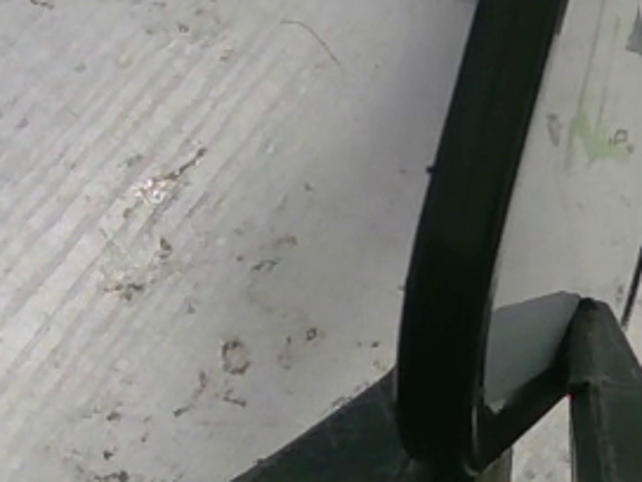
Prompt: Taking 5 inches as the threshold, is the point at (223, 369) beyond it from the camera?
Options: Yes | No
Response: Yes

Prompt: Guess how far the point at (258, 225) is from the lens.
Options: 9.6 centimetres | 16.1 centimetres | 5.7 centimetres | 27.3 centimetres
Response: 27.3 centimetres

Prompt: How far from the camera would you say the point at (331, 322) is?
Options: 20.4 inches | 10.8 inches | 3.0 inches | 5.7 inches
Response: 10.8 inches

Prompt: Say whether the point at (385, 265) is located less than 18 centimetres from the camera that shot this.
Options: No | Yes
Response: No

